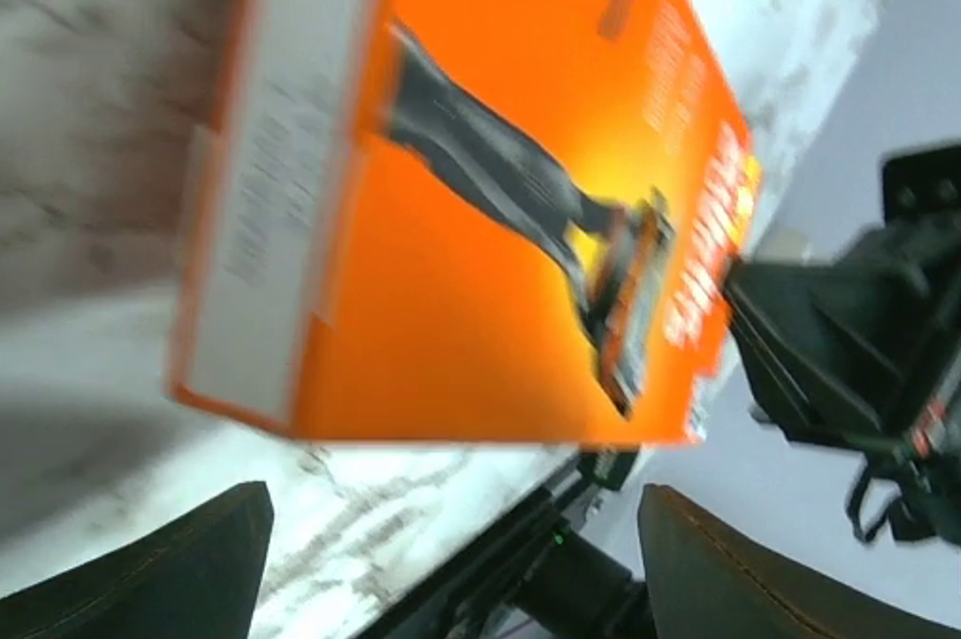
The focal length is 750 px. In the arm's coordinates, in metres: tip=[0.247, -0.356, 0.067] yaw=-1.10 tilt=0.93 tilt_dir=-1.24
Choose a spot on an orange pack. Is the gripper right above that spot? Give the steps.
Orange pack: pixel (476, 189)
Where the gripper would land: (272, 377)
Gap right in the picture: about 0.019 m
Gap up in the picture: about 0.062 m
Picture right, in the arm's axes = (cos(yaw), sin(yaw)) = (cos(-1.10), sin(-1.10)) = (0.454, -0.891)
Picture up, in the arm's axes = (-sin(yaw), cos(yaw)) = (0.891, 0.454)
Move = gap right * picture right + gap up * picture up = 0.019 * (0.454, -0.891) + 0.062 * (0.891, 0.454) = (0.064, 0.011) m
Target = tip + move = (0.247, -0.356) + (0.064, 0.011) = (0.311, -0.345) m
Distance to move = sqrt(0.064^2 + 0.011^2) = 0.065 m
Lined up (within 0.02 m)? 0.065 >= 0.02, so no
